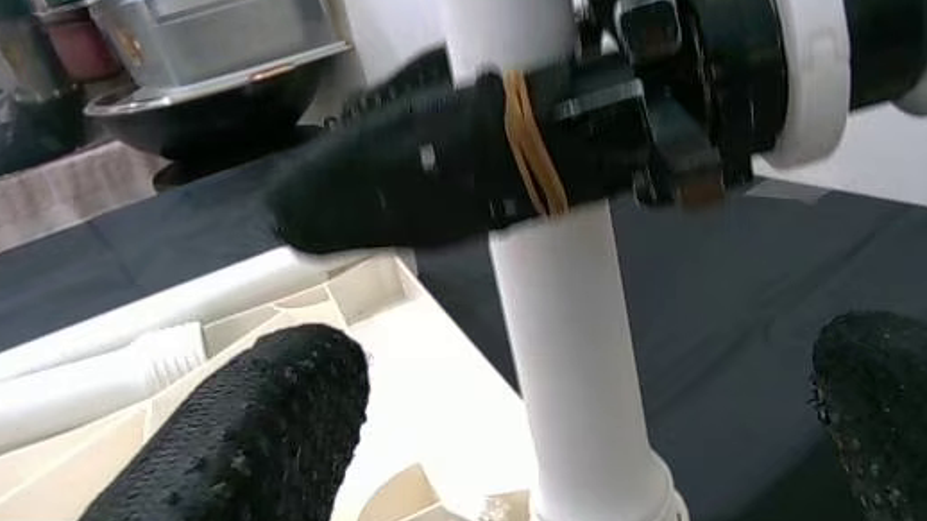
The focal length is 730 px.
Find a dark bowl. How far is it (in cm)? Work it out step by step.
Pixel: (238, 122)
Opposite edges: (109, 135), (307, 105)
Size in pixels = sqrt((307 - 109)^2 + (135 - 105)^2) = 200 px
Actual size ≈ 24.6 cm
Distance = focal length * actual size / size in pixels = 730 * 24.6 / 200 = 89.8 cm
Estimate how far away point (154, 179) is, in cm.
93.8
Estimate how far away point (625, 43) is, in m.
0.15
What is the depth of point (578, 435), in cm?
22.0
